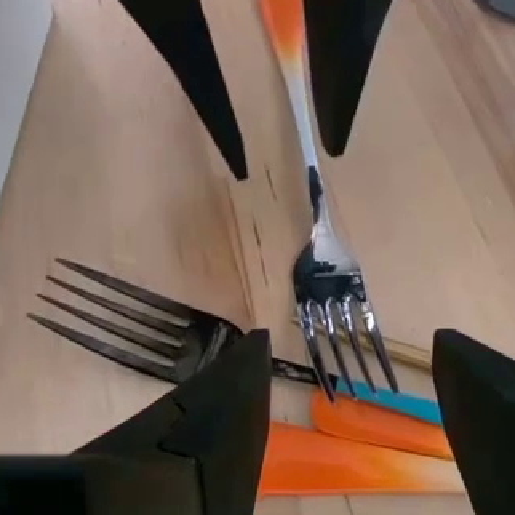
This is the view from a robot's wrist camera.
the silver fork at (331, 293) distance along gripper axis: 7.0 cm.
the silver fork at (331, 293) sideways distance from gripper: 0.4 cm to the left.
